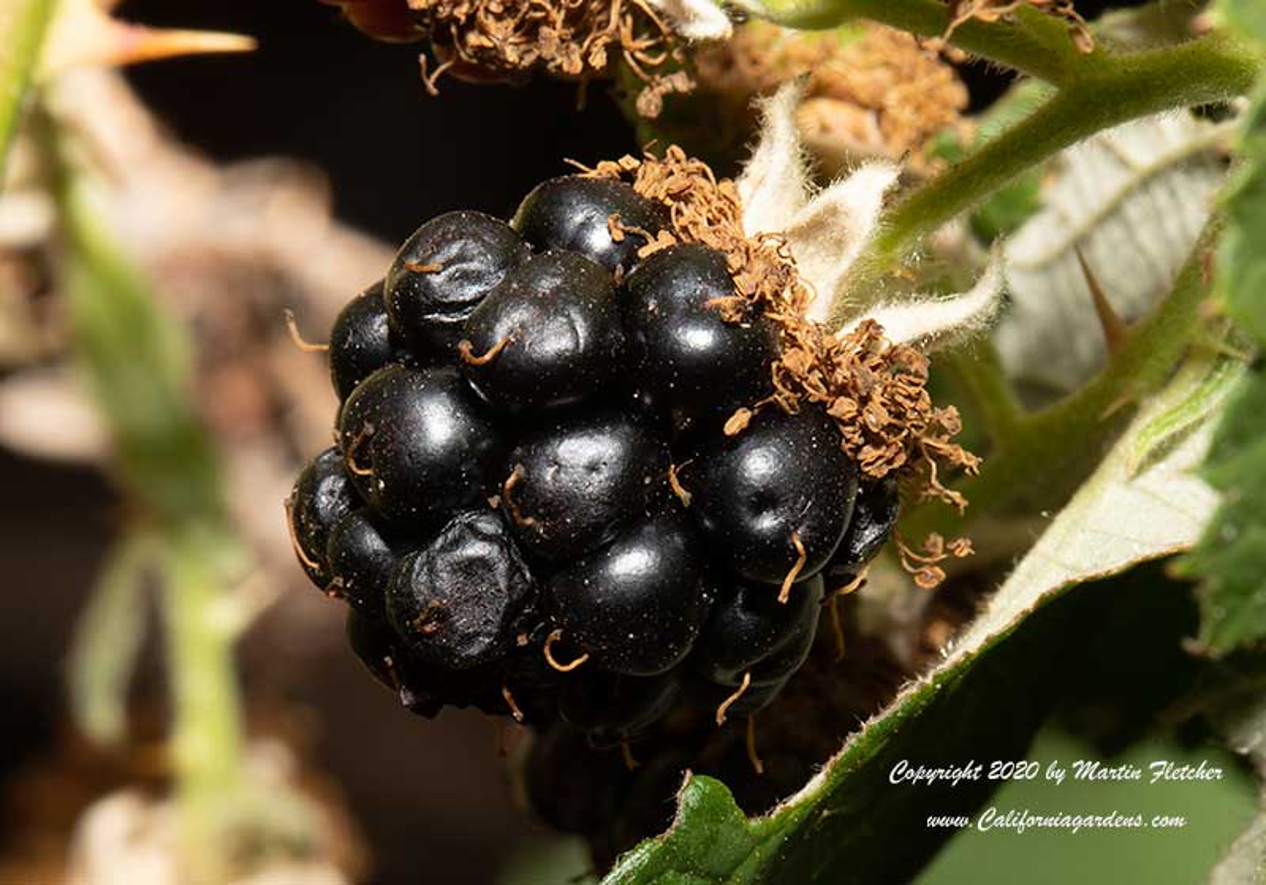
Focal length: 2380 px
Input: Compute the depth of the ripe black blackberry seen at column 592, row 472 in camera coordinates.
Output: About 7.6 cm.
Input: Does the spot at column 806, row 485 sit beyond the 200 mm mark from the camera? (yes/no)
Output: no
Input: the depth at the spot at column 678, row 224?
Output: It's 8.0 cm away.
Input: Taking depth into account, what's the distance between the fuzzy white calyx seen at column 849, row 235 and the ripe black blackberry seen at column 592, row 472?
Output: Estimated: 1.4 cm.
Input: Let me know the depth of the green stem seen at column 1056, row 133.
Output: Depth: 8.3 cm.
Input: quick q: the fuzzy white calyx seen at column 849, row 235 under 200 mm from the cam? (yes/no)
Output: yes
